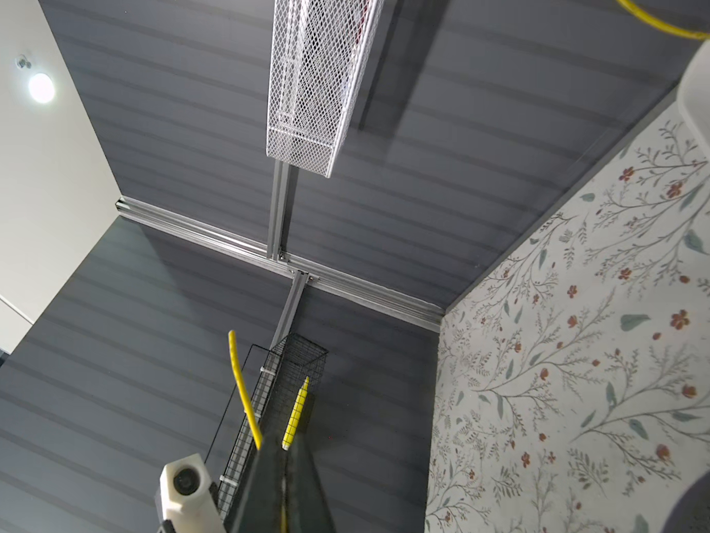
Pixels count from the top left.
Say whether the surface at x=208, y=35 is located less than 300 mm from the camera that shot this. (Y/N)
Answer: N
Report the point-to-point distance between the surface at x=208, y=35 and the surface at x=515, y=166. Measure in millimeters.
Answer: 534
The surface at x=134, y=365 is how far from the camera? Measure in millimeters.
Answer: 705
